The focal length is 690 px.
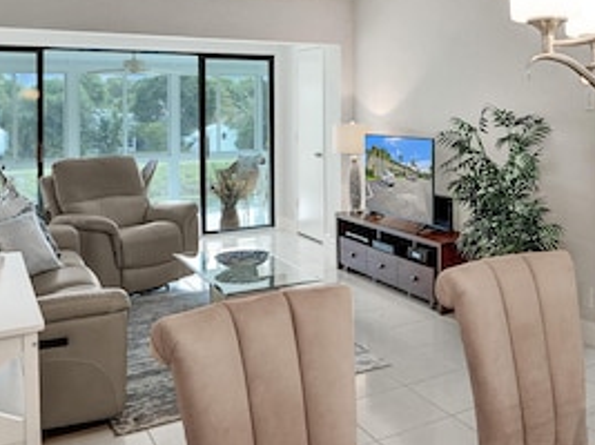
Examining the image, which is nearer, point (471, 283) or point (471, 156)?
point (471, 283)

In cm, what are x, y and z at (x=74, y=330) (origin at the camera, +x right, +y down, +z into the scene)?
(-95, 45, 348)

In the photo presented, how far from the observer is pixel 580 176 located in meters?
4.01

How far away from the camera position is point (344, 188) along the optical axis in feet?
22.2

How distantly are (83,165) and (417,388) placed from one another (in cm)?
395

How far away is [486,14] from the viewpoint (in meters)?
4.60

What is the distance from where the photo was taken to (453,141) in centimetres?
501

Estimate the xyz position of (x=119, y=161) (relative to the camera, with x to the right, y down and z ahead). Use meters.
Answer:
(-1.54, -0.59, 6.66)

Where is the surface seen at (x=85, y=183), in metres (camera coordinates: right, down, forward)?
(-1.76, -0.38, 6.50)

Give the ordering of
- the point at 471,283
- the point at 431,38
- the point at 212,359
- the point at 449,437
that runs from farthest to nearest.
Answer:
the point at 431,38
the point at 449,437
the point at 471,283
the point at 212,359

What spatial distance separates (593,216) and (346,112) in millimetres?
3177

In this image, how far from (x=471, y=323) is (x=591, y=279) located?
8.24ft

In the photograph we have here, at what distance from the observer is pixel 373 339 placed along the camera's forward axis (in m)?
4.57

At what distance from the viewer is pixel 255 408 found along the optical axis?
64.5 inches

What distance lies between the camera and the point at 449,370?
396cm

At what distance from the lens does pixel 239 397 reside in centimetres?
162

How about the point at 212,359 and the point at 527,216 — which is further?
the point at 527,216

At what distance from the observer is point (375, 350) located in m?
4.38

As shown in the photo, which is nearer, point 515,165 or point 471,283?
point 471,283

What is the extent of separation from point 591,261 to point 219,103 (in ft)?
17.7

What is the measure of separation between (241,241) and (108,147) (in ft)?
5.92

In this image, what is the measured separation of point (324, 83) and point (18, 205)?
3324 mm

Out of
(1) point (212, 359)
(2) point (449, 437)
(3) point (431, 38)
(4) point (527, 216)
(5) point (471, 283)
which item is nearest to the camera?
(1) point (212, 359)
